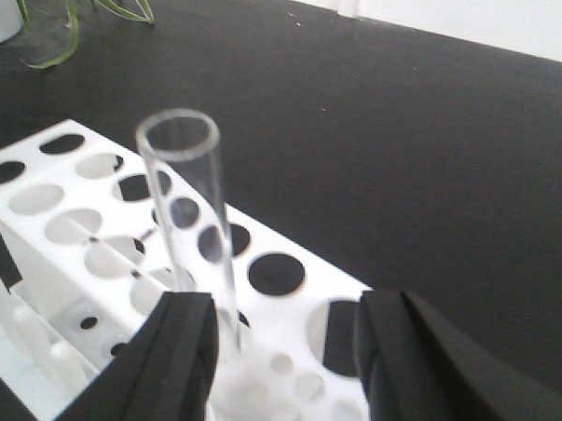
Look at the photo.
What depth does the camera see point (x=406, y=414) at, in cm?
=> 7.5 cm
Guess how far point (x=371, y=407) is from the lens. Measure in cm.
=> 9.9 cm
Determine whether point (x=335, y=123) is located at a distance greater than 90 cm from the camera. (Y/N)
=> N
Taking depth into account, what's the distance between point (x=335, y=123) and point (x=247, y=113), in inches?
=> 3.7 in
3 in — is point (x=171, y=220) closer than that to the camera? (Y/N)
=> N
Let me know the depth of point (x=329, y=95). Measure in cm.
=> 52.7 cm
